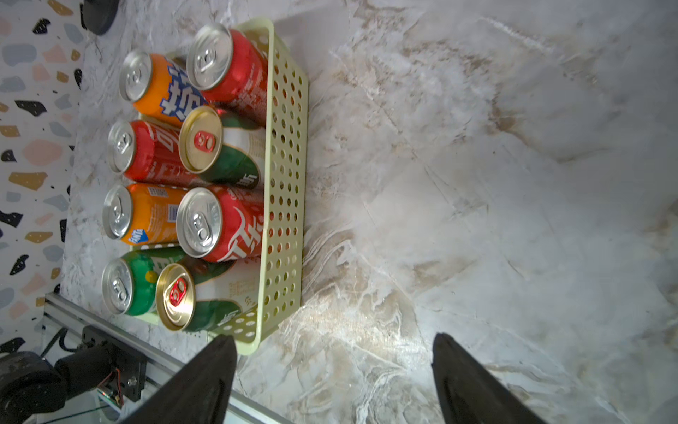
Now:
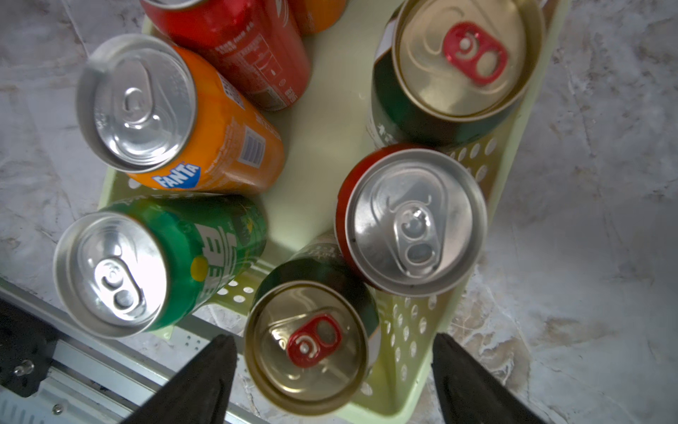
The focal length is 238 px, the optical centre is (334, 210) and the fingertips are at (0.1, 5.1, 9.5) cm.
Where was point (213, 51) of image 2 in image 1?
[147, 178]
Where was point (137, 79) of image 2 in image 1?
[116, 203]
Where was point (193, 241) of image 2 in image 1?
[149, 265]
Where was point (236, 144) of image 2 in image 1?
[162, 214]
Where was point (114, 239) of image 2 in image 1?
[119, 271]
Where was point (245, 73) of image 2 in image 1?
[172, 180]
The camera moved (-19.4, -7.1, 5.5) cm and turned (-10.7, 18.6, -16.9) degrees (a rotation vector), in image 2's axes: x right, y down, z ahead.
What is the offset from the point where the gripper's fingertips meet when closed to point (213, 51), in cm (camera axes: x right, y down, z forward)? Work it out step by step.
Match in image 1: (147, 178)
Lens distortion: small
With the camera's turn undone = (147, 178) rotated by (10.7, -18.6, 16.9) degrees = (-17, 7)
Shift in x = -17 - 213 = -230 px
Pixels from centre = -17 - 334 = -351 px
Depth = (focal length · move right - pixels from centre · move ahead) / shift = (238 · (-19.4) - (-351) · 5.5) / (-230) = (-4617.2 - (-1930.5)) / (-230) = -2686.7 / (-230) = 11.7 cm
Right of the camera ≈ -5.9 cm
Down from the camera ≈ -7.3 cm
Offset = (right, down, depth) - fingertips = (-5.9, -7.3, 11.7) - (0.1, 5.1, 9.5) = (-6.0, -12.4, 2.2) cm
Would the fingertips close on that exact spot? no
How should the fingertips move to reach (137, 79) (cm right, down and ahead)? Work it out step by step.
Match in image 1: (116, 203)
Lens distortion: small
With the camera's turn undone = (116, 203) rotated by (10.7, -18.6, 16.9) degrees = (-93, 22)
Shift in x = -93 - 137 = -230 px
Pixels from centre = -93 - 334 = -427 px
Depth = (focal length · move right - pixels from centre · move ahead) / shift = (238 · (-19.4) - (-427) · 5.5) / (-230) = (-4617.2 - (-2348.5)) / (-230) = -2268.7 / (-230) = 9.9 cm
Right of the camera ≈ -8.2 cm
Down from the camera ≈ -5.1 cm
Offset = (right, down, depth) - fingertips = (-8.2, -5.1, 9.9) - (0.1, 5.1, 9.5) = (-8.3, -10.2, 0.4) cm
Would the fingertips close on that exact spot? no
